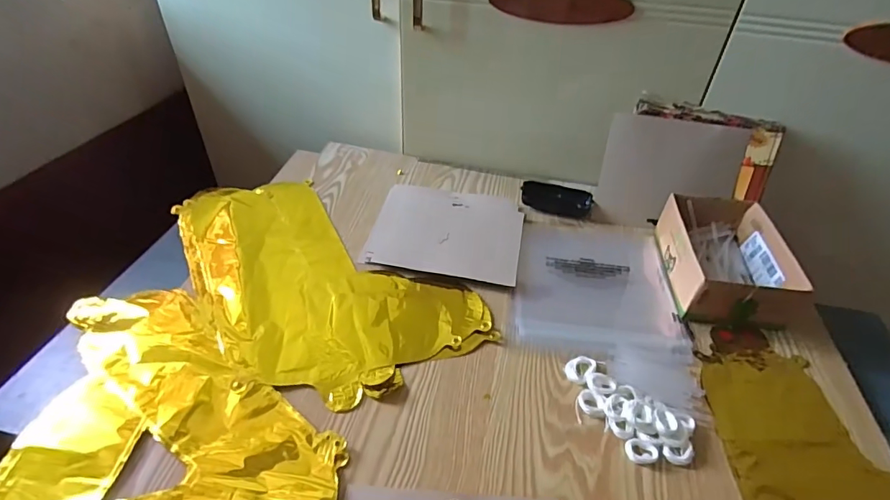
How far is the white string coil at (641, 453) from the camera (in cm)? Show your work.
Edge pixels: (624, 451), (659, 451)
Real size ≈ 3.3 cm
Size in the image = 659 - 624 = 35 px
Focal length ≈ 470 px
Depth = focal length × real size / size in the image = 470 × 3.3 / 35 = 44.3 cm
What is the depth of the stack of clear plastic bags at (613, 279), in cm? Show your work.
Edge pixels: (514, 327), (686, 327)
Real size ≈ 23.2 cm
Size in the image = 686 - 514 = 172 px
Depth = focal length × real size / size in the image = 470 × 23.2 / 172 = 63.4 cm
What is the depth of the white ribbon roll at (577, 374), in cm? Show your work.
Edge pixels: (563, 370), (596, 370)
Real size ≈ 3.5 cm
Size in the image = 596 - 563 = 33 px
Depth = focal length × real size / size in the image = 470 × 3.5 / 33 = 49.8 cm
